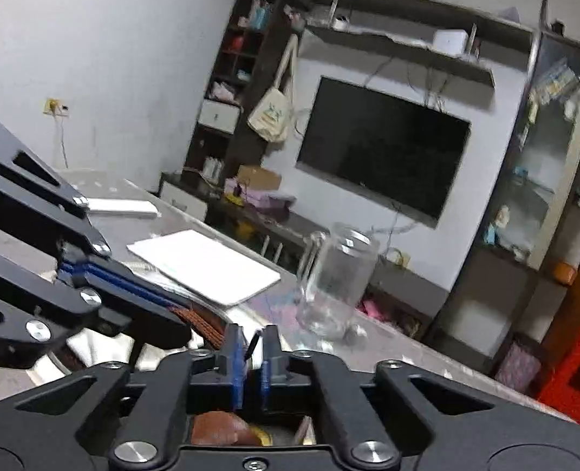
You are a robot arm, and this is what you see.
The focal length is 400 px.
What's farther from the viewpoint: the spot at pixel column 549, row 168 or the spot at pixel column 488, row 138?
A) the spot at pixel column 488, row 138 B) the spot at pixel column 549, row 168
A
Is it the case that the spot at pixel column 255, row 209 is closer to the camera than the spot at pixel column 469, row 271?
A) No B) Yes
A
distance from camera to the spot at pixel column 95, row 121?
A) 319 centimetres B) 206 centimetres C) 495 centimetres D) 768 centimetres
B
Say the depth of the spot at pixel column 1, row 48.
A) 142 centimetres B) 85 centimetres C) 238 centimetres D) 399 centimetres
A
What is the direct line distance between the spot at pixel column 566, row 311 and the spot at pixel column 549, row 168?
A) 81 centimetres B) 150 centimetres
A
Estimate the camera's range to the spot at pixel column 566, row 311.
A) 192 centimetres B) 313 centimetres
A
